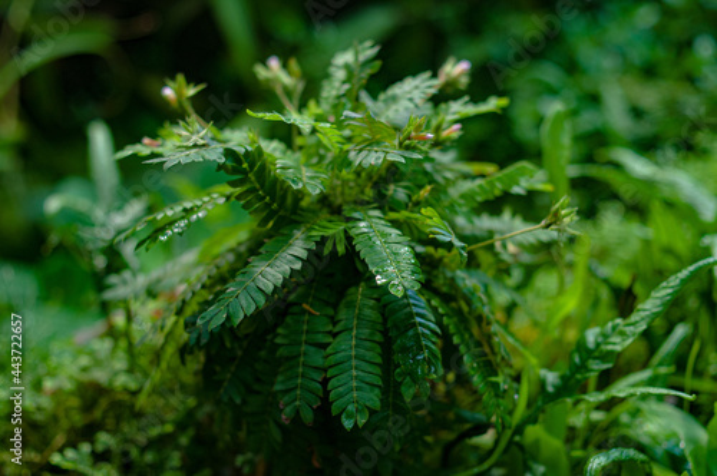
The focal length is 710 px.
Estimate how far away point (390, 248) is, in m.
0.264
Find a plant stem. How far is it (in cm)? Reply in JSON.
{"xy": [509, 235], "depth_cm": 28.4}
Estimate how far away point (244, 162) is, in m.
0.273
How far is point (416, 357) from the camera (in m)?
0.261
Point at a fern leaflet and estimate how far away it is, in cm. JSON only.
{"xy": [356, 357], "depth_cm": 26.6}
